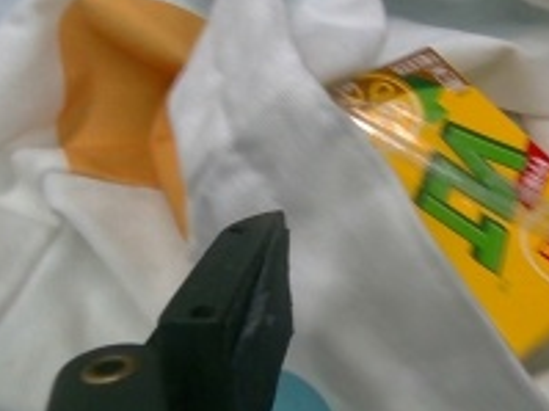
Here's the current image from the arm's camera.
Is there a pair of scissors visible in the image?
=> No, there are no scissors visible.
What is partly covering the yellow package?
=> The white cloth.
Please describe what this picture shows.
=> The picture shows a dark gripper above rumpled white fabric with an orange patch, with a yellow package bearing green lettering partly covered by the cloth.
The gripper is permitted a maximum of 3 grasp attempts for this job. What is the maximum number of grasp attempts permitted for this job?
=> 3 grasp attempts.
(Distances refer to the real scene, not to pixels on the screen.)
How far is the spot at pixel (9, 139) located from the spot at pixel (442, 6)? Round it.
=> 7 inches
